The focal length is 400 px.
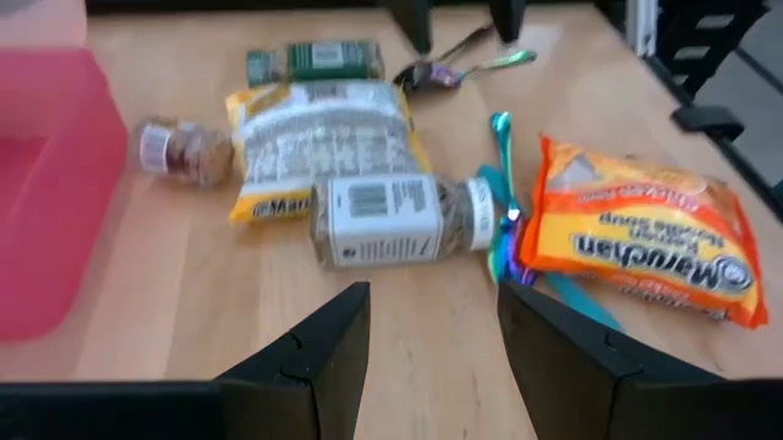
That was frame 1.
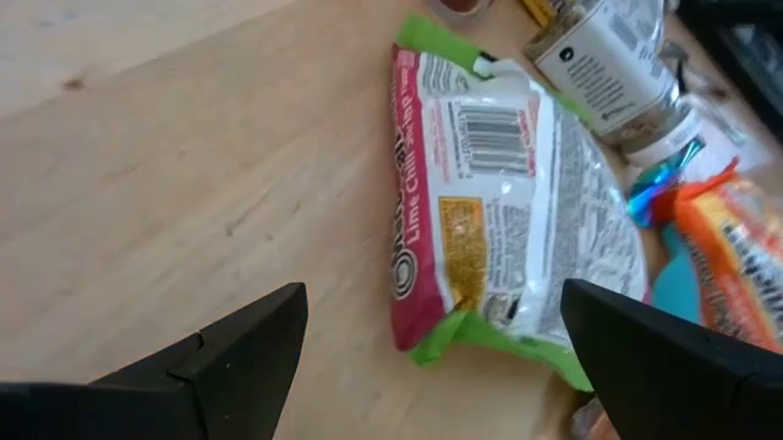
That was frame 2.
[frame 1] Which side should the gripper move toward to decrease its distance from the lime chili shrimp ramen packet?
right

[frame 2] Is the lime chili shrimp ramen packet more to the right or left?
right

